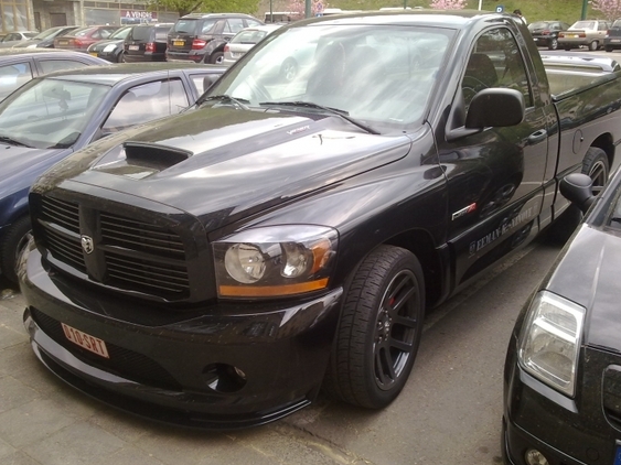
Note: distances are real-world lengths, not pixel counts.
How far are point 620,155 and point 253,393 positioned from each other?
189 inches

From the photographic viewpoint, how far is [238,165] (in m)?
3.02

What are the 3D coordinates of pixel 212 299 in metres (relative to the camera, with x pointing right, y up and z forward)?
(-0.40, -0.27, 2.70)

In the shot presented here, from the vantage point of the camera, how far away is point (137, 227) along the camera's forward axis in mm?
2754

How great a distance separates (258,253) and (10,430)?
141 centimetres

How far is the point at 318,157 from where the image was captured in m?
3.11

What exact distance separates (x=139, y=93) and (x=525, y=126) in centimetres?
321

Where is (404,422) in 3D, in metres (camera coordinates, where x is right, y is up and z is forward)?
(0.45, -0.91, 3.15)

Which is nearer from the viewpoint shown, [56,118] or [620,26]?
[56,118]

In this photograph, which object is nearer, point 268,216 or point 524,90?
point 268,216

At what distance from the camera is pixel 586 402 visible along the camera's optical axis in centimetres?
218

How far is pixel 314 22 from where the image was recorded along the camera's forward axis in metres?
4.55

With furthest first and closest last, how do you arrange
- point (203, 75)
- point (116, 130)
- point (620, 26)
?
point (620, 26) > point (203, 75) > point (116, 130)

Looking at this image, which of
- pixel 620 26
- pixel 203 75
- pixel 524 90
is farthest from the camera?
pixel 620 26

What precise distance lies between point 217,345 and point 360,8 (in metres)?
68.2

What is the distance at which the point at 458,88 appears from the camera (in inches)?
147

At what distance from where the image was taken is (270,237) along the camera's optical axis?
267 cm

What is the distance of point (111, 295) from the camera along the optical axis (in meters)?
2.95

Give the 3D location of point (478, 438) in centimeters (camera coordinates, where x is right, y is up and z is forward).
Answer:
(77, -95, 304)

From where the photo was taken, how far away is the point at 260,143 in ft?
10.7

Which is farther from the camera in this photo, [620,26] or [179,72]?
[620,26]

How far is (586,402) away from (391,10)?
322 cm

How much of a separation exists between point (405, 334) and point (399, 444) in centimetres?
60
